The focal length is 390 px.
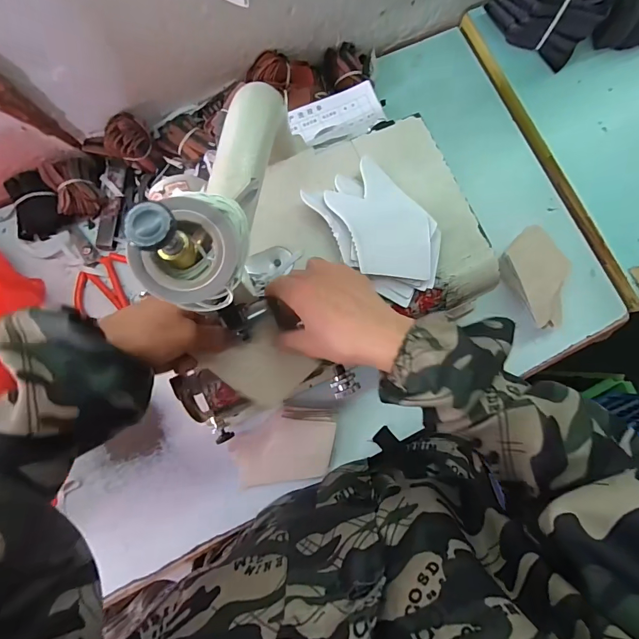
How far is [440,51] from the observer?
0.594m

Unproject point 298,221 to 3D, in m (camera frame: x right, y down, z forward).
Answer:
(-0.021, -0.106, 0.413)

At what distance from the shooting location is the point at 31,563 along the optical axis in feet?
0.901

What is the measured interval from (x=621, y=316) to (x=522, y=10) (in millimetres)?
465

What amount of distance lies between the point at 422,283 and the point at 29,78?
0.467 m

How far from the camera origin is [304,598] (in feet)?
0.987

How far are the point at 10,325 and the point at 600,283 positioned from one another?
0.695 meters

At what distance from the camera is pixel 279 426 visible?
0.517m

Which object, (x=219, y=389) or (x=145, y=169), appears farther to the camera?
(x=145, y=169)

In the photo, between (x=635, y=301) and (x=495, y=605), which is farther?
(x=635, y=301)

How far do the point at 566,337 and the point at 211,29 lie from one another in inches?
24.68

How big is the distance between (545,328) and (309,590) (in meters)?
0.441

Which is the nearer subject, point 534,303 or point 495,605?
point 495,605

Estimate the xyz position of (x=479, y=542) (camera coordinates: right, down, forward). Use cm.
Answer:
(12.8, 17.6, 31.4)

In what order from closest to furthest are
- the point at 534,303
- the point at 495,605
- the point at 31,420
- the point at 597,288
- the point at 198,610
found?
the point at 495,605 → the point at 31,420 → the point at 198,610 → the point at 534,303 → the point at 597,288

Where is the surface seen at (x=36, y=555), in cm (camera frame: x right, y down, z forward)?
(-19.0, 15.8, 27.9)

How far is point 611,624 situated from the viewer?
205 millimetres

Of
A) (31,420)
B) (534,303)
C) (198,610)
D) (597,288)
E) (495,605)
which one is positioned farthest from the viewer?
(597,288)

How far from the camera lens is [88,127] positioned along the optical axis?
504 millimetres

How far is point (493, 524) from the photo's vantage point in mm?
316

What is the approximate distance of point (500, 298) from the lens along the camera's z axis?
0.542 meters

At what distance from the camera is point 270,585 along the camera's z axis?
32.6 cm

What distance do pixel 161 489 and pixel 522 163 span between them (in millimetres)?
694
